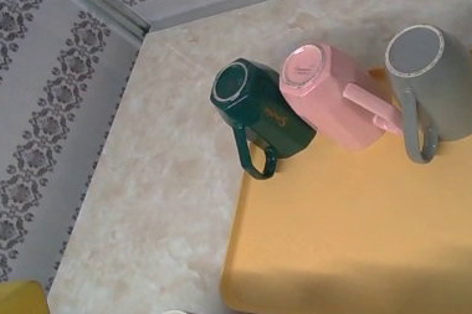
Operator: Is the gripper's horizontal pixel coordinate smaller or larger than the pink handle's, when x is measured from the left edge of the camera image?
Robot: smaller
Operator: With the least rotation, the arm should get the smooth yellow tray near (367, 238) off the edge of the image. Should the camera yaw right or left?
Robot: left
Operator: Scanning sideways across the image, starting from which edge, left or right, would the smooth yellow tray near (367, 238) turn up sooner?
Robot: right
Operator: If a marble started at the pink handle and rolled straight toward the right edge of the photo, would it cross the photo's centre line?
Robot: no
